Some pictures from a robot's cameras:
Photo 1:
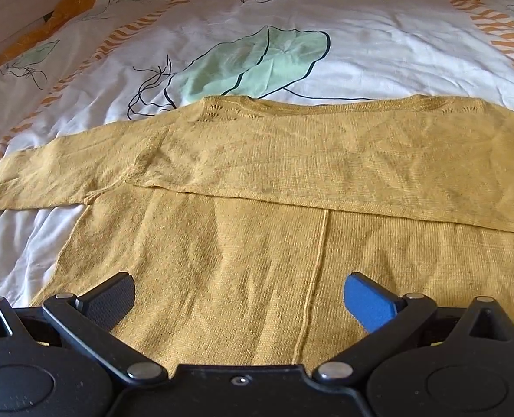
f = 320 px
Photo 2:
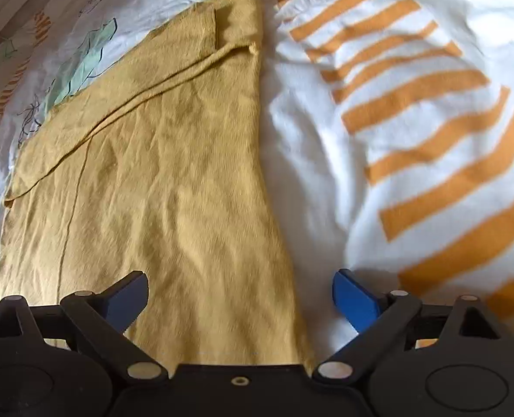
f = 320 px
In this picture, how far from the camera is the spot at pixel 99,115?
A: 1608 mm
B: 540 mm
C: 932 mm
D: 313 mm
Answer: D
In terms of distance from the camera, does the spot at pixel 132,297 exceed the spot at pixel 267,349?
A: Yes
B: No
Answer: B
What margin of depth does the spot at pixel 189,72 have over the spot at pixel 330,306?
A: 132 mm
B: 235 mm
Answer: A
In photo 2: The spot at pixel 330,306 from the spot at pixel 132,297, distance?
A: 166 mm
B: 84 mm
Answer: B
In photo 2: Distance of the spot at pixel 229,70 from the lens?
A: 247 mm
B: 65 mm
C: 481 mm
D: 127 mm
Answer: A
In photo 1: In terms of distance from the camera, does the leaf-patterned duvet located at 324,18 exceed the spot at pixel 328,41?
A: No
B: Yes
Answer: B
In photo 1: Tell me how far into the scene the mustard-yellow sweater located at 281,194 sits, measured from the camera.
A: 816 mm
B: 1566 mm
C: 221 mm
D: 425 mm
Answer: C
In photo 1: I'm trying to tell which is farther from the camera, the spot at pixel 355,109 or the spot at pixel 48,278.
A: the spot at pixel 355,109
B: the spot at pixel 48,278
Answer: A
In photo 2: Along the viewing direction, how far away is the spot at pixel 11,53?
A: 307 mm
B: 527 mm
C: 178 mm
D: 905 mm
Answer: D
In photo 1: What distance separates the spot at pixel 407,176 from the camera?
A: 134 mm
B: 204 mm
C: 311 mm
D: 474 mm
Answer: B
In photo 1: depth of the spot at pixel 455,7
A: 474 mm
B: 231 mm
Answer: A
